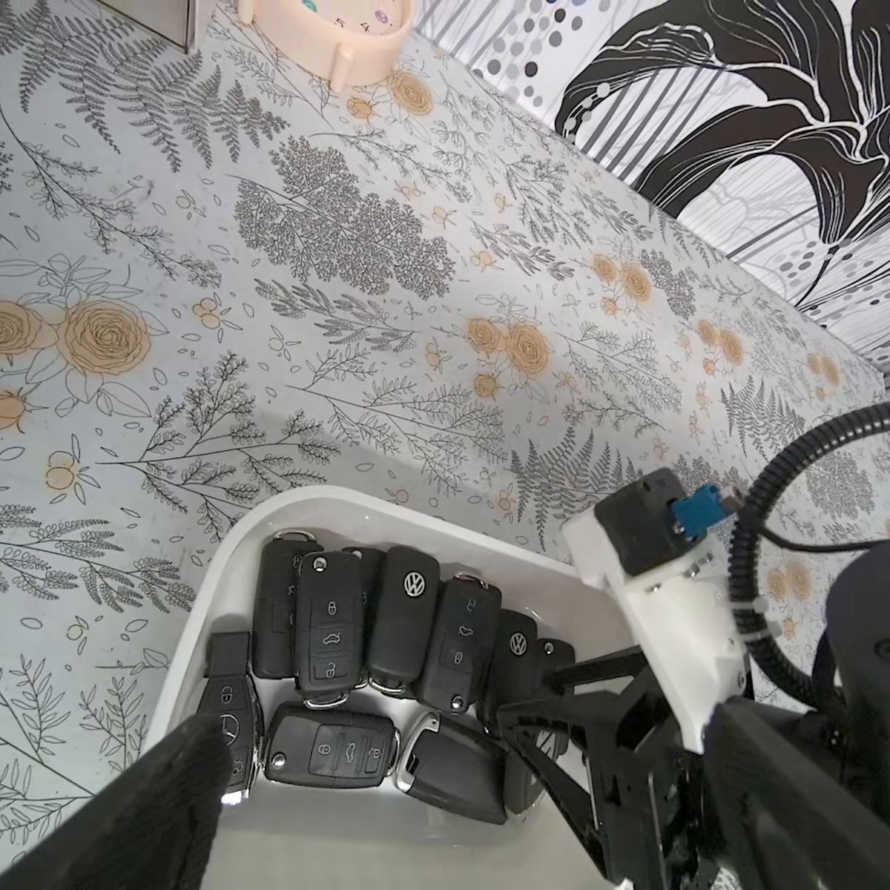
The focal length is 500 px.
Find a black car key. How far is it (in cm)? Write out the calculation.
Pixel: (328, 749)
Edges: (268, 739), (396, 757)
Span in the image = sqrt((396 - 268)^2 + (757 - 739)^2) = 129 px
Physical span ≈ 6.7 cm
Distance = focal length * physical span / span in the image = 500 * 6.7 / 129 = 26.0 cm
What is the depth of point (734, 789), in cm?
7.5
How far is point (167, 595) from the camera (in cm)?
25.0
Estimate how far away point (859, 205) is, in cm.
57.2
